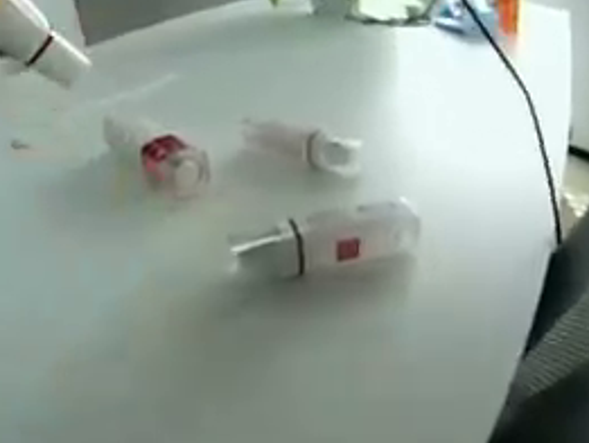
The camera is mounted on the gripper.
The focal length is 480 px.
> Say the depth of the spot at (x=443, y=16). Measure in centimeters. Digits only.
100.0
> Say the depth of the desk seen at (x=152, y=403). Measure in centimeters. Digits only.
20.9
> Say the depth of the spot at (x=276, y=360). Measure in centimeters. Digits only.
23.4
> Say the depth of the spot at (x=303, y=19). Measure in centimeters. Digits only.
113.3
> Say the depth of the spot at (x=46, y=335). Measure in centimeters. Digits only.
24.8
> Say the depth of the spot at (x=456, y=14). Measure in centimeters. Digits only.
94.4
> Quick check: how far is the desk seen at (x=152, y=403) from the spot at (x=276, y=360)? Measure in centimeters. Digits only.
6.5
